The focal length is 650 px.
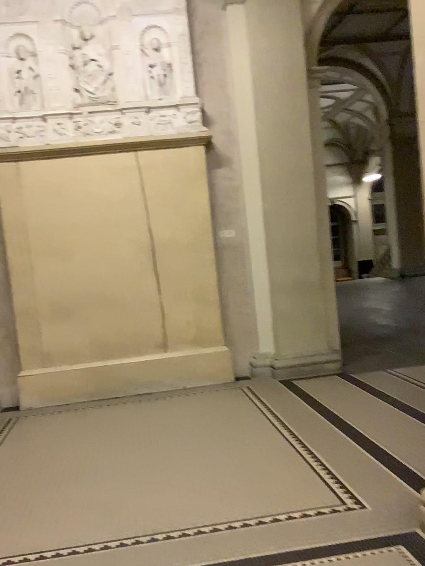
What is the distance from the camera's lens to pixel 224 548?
10.1 ft

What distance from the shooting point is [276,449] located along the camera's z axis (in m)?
4.43

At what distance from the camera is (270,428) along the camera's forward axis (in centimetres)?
493

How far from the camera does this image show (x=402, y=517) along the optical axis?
3230 mm

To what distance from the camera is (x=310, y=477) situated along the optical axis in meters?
3.87

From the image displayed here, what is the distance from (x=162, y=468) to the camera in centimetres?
428

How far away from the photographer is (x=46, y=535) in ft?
11.2

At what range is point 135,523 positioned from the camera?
346 cm

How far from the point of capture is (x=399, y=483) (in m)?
3.66
